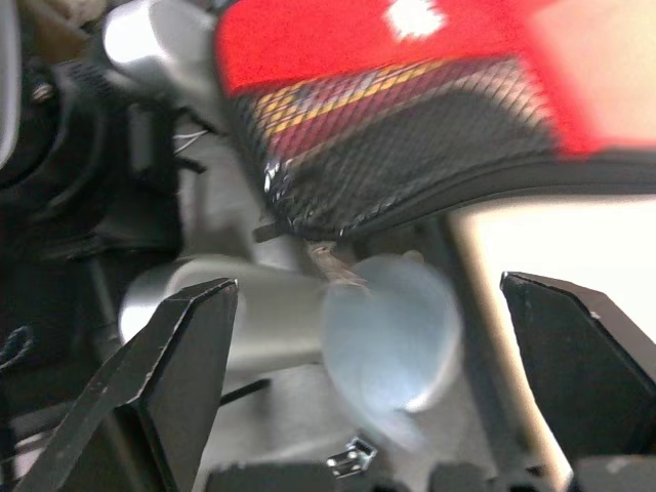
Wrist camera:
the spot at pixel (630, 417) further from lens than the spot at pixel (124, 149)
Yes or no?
No.
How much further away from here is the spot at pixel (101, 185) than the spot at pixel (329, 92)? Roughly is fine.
77 millimetres.
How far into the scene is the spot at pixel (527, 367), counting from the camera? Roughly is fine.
93 millimetres.
